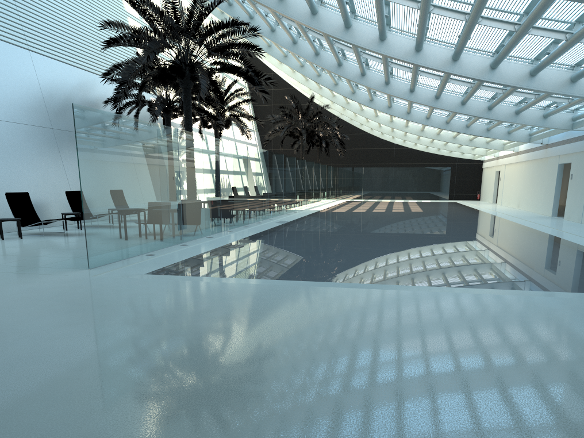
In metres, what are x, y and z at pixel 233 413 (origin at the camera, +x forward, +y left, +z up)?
(3.09, 0.38, -1.25)

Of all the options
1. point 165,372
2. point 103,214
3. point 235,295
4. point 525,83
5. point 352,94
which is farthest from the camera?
point 352,94

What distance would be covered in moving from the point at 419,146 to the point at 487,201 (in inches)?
290

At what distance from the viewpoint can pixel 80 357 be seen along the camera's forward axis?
414 centimetres

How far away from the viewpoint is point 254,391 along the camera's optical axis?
11.3ft

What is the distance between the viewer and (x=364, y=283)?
7.63 m

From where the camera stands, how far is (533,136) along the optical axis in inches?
942

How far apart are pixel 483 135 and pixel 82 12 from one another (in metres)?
18.3

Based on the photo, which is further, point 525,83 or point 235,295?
point 525,83

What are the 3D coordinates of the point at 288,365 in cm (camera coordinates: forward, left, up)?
(397, 3, -119)

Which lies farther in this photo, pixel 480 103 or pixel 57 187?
pixel 480 103

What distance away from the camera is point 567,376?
376 cm

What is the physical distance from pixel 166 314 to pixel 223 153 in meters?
10.3

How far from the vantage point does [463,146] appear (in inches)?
1448

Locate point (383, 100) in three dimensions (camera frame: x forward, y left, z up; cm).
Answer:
(2583, -443, 561)

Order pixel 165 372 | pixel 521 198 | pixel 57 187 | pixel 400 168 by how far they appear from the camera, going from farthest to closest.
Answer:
pixel 400 168 → pixel 521 198 → pixel 57 187 → pixel 165 372

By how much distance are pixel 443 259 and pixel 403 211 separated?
57.9 feet

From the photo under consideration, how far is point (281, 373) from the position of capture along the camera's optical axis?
149 inches

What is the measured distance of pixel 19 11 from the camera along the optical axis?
1813cm

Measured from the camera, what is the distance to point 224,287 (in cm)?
712

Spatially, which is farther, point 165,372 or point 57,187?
point 57,187

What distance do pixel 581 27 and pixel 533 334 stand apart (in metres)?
7.05

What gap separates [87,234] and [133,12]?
21362 millimetres
